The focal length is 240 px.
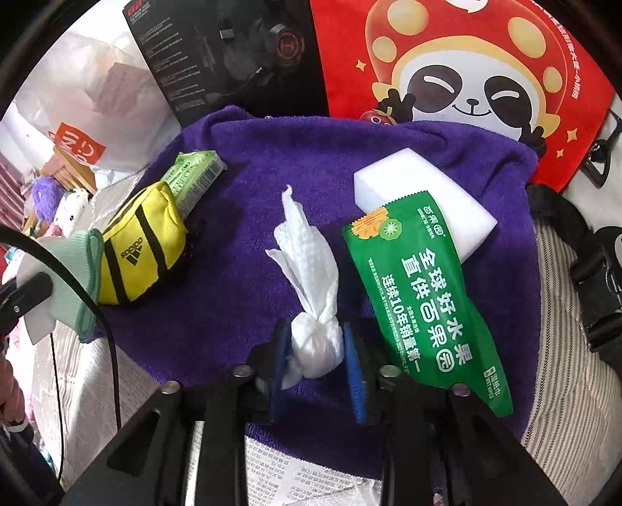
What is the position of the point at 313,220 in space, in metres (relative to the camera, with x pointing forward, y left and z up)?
(0.162, 0.002, 0.030)

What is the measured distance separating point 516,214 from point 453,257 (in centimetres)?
7.2

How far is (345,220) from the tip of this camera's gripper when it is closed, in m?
0.074

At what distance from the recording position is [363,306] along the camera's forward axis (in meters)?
0.132

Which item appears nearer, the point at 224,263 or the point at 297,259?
the point at 297,259

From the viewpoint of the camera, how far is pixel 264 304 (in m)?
0.142

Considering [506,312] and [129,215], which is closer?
[506,312]

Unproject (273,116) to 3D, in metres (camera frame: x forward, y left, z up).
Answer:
(0.204, 0.043, 0.147)

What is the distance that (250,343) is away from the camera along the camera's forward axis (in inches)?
5.21

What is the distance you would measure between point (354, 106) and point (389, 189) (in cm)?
9.1

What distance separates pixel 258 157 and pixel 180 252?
11.3 cm

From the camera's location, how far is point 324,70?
14.2cm

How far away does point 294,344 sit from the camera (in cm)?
10.4

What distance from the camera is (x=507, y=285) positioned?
0.347 ft

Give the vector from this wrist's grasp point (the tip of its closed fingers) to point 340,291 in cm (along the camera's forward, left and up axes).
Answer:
(0.9, -1.3, 2.1)

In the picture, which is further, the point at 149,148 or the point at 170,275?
the point at 149,148

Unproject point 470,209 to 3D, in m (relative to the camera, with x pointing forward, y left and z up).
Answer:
(0.113, -0.088, 0.031)

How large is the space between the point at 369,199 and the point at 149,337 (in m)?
0.182

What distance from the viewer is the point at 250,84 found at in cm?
17.2

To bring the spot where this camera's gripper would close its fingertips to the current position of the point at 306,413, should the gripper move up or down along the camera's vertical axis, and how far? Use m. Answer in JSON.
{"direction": "down", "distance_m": 0.041}

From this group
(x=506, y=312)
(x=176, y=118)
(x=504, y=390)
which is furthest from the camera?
(x=176, y=118)

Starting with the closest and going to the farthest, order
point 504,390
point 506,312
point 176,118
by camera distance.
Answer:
1. point 504,390
2. point 506,312
3. point 176,118

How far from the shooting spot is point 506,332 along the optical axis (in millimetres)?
98

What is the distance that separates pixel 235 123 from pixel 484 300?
0.246 metres

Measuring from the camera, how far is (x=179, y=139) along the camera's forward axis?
8.06 inches

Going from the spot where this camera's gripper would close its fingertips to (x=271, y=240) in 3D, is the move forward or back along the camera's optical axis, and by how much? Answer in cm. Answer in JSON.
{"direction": "forward", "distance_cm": 3.2}

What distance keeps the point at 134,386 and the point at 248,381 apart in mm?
146
